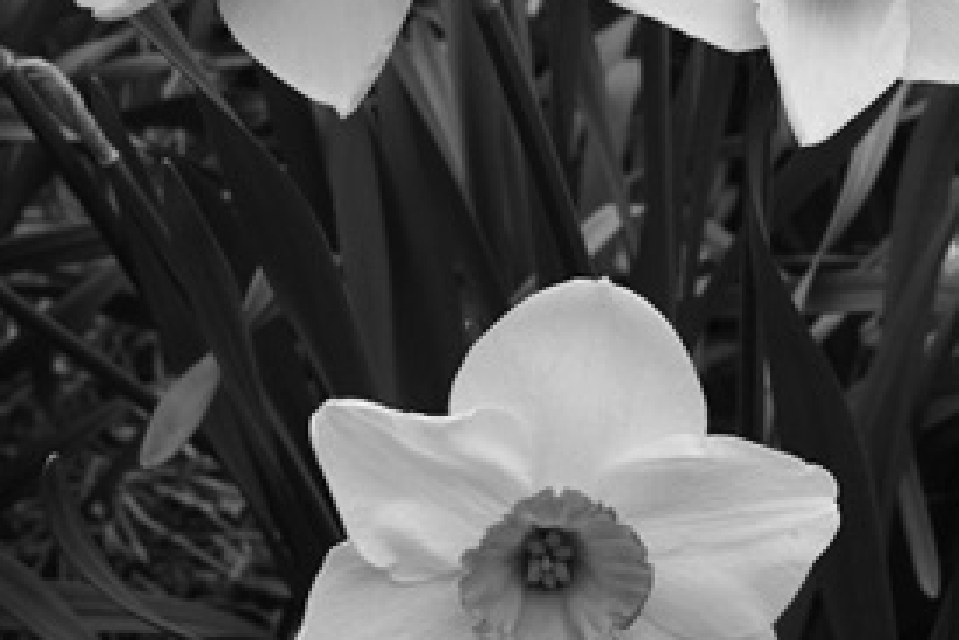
[INFO] depth reading for the white daffodil petal seen at 582,379: 56.7 centimeters
[INFO] depth reading for the green stem seen at 659,36: 69.5 centimeters
[INFO] the white daffodil petal seen at 582,379 physical width: 3.9 centimeters
